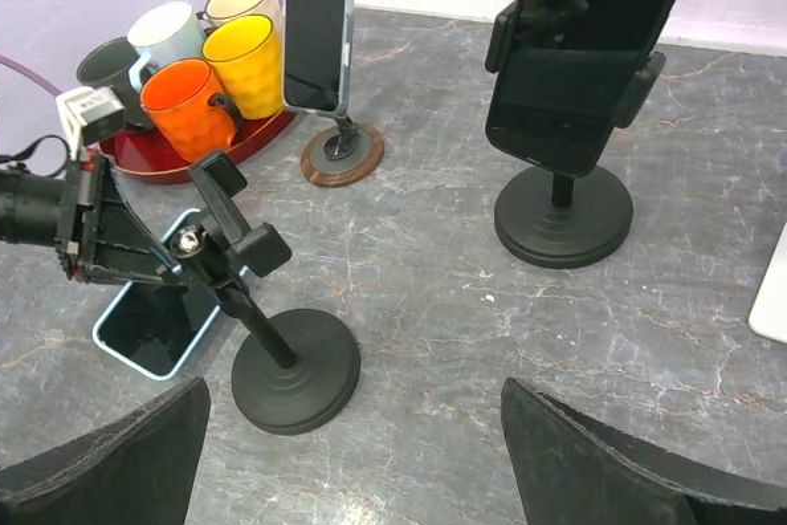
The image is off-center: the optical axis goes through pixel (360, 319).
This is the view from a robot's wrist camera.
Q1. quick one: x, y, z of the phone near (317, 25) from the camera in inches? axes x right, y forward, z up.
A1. (-1.6, 18.4, 10.5)

